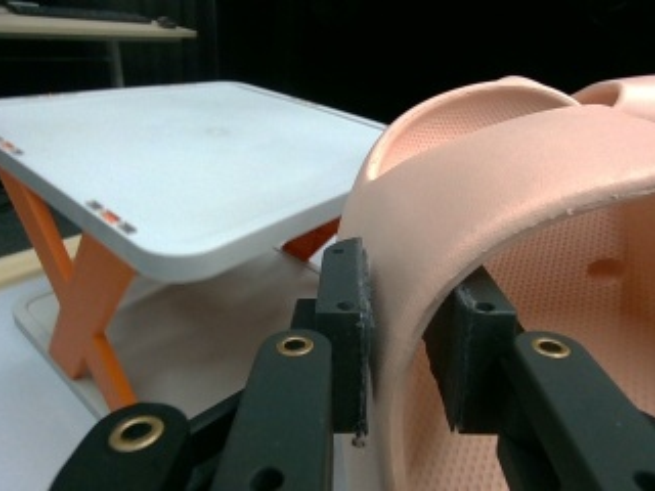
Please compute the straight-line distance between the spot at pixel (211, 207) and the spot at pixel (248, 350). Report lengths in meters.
0.180 meters
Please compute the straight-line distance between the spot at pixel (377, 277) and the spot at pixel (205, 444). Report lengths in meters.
0.046 meters
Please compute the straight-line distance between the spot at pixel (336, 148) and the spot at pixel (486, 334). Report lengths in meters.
0.249 meters
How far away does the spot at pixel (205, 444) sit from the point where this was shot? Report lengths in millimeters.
66 millimeters
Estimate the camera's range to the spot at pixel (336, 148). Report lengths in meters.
0.305 meters
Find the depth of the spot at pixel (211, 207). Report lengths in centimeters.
21.2 centimeters
